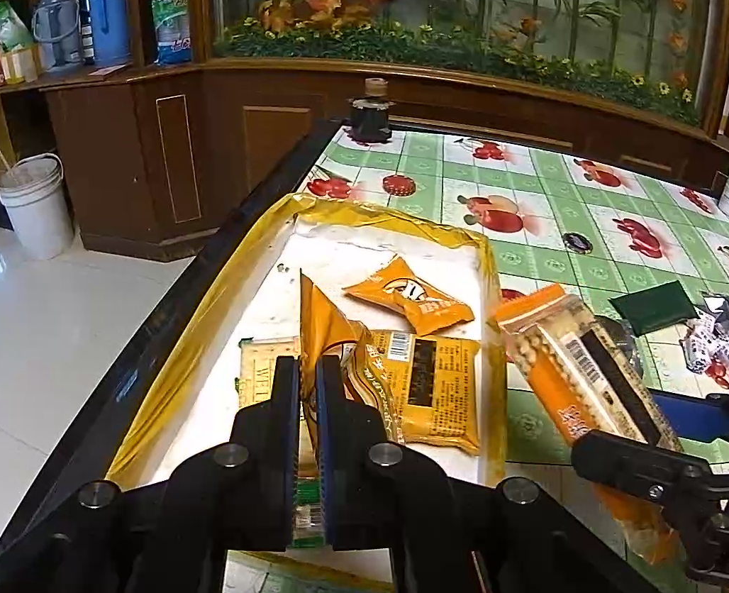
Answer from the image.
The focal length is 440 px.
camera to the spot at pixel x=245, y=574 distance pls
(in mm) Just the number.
180
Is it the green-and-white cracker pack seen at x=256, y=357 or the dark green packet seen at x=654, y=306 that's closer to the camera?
green-and-white cracker pack
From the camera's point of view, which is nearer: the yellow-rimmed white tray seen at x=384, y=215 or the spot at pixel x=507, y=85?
yellow-rimmed white tray seen at x=384, y=215
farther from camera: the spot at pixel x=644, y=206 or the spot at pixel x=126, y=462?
spot at pixel x=644, y=206
